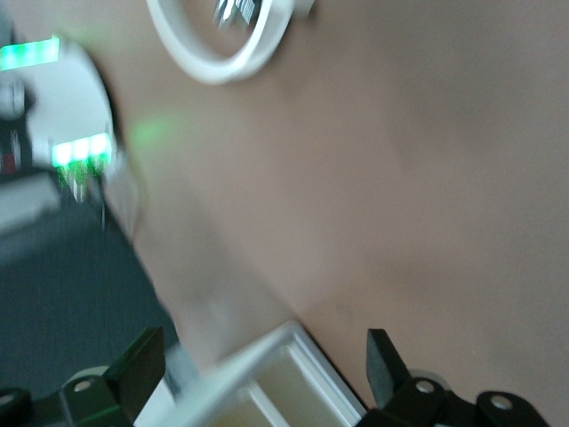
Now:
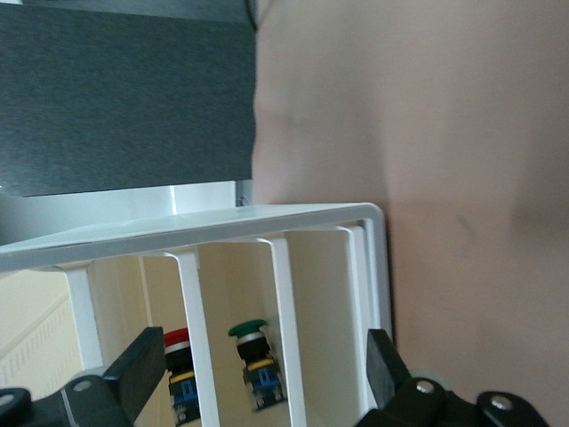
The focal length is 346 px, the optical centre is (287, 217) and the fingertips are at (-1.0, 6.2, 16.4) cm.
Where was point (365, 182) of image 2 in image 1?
[277, 309]
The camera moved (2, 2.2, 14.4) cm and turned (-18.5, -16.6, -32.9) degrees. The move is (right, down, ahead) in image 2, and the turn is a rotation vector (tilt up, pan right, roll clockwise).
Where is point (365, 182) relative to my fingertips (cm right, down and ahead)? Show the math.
Match in image 1: (277, 309)
Lens distortion: small
Corrected for the turn = (277, 309) rotated by (18.5, 16.6, 32.9) degrees = (356, 210)
Shift in y = 210 - 182 = 28 px
Pixels from centre = 210 - 217 = -7 px
Depth = (focal length * move down - pixels from centre * move ahead) / shift = (346 * 2.2 - (-7) * 14.4) / 28 = (761.2 - (-100.8)) / 28 = 862 / 28 = 30.8 cm
Right of the camera = (x - centre x) * depth / focal length = (365 - 287) * 30.8 / 346 = 6.9 cm
Down from the camera = (y - centre y) * depth / focal length = (182 - 217) * 30.8 / 346 = -3.1 cm
Offset = (right, down, depth) - fingertips = (6.9, -3.1, 30.8) - (-1.0, 6.2, 16.4) = (7.9, -9.3, 14.4) cm
Between the fingers? no
